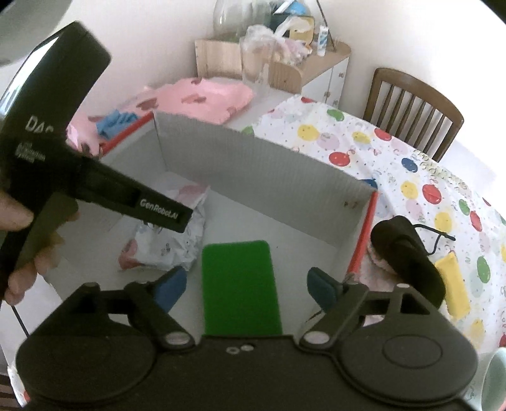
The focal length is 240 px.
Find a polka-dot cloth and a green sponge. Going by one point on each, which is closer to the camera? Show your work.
Polka-dot cloth: pixel (417, 189), depth ~ 33.3 cm
Green sponge: pixel (241, 306), depth ~ 20.0 cm
Comparison: 20.0 < 33.3
Closer: green sponge
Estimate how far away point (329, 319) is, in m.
0.065
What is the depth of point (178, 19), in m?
0.452
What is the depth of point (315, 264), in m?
0.257
